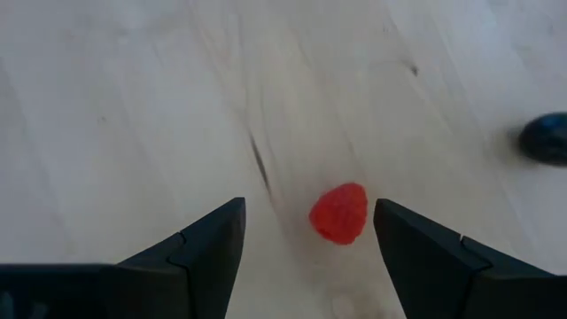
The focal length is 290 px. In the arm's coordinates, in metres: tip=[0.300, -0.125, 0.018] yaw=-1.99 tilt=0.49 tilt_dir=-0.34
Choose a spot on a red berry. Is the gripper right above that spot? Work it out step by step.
Red berry: at (338, 213)
Going straight down, the gripper lands at: (310, 210)
Gap right in the picture ≈ 0.012 m
Gap up in the picture ≈ -0.001 m
Picture right, in the arm's axes = (cos(yaw), sin(yaw)) = (cos(-1.99), sin(-1.99)) = (-0.407, -0.913)
Picture up, in the arm's axes = (-sin(yaw), cos(yaw)) = (0.913, -0.407)
Move = gap right · picture right + gap up · picture up = 0.012 · (-0.407, -0.913) + (-0.001) · (0.913, -0.407) = (-0.006, -0.011) m
Goal = tip + move = (0.300, -0.125) + (-0.006, -0.011) = (0.294, -0.136) m
Length of the move = √((-0.006)² + (-0.011)²) = 0.013 m
Lined up (within 0.02 m)? 0.013 < 0.02, so yes
